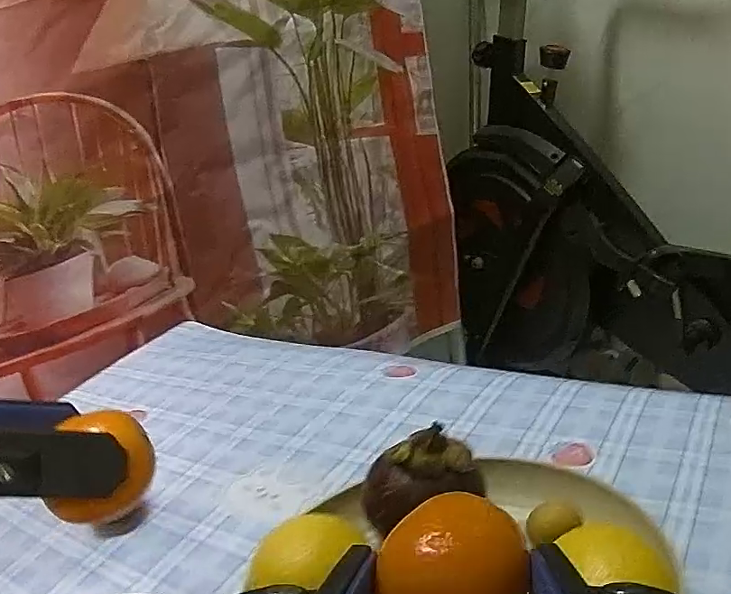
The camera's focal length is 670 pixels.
How far is the beige plate at pixel (599, 498) from where the picture was taken? Give it in centimeters.
29.9 centimeters.
Let me know the depth of the lemon at pixel (306, 552). Give it in centimeters.
26.1 centimeters.
Tell me the distance between the camera and the spot at (499, 162). Give it in centimeters.
121.7 centimeters.
